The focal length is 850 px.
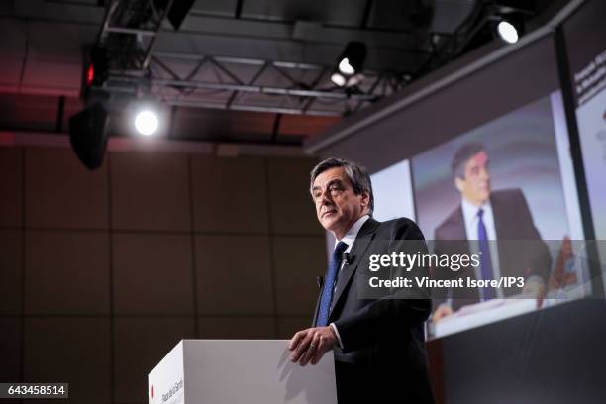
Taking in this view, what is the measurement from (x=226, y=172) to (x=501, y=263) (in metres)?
3.49

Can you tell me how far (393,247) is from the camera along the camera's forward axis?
203 cm

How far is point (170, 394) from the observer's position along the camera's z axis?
1.89 m

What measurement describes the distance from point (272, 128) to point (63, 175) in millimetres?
1909

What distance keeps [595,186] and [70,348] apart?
14.5 feet

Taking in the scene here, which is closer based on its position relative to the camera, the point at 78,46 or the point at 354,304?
the point at 354,304

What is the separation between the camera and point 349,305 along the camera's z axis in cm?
205

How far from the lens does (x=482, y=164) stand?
5.32 meters

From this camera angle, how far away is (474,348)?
17.7 feet

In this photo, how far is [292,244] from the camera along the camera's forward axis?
7961mm

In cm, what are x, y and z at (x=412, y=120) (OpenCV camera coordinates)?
(77, -57, 596)

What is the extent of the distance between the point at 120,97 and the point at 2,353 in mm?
2264

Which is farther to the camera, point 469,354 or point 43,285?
point 43,285

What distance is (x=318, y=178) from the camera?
2.32 meters

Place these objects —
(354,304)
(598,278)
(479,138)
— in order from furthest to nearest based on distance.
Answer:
(479,138), (598,278), (354,304)

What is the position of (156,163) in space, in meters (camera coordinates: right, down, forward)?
(-1.31, -0.34, 7.66)

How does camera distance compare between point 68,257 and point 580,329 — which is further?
point 68,257

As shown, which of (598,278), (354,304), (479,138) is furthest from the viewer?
(479,138)

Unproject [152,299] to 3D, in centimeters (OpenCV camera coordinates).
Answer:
(-130, 84, 738)

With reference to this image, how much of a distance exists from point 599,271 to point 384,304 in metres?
2.92

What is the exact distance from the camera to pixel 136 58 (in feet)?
20.0

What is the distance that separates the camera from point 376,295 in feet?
6.59

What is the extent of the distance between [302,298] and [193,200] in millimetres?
1342
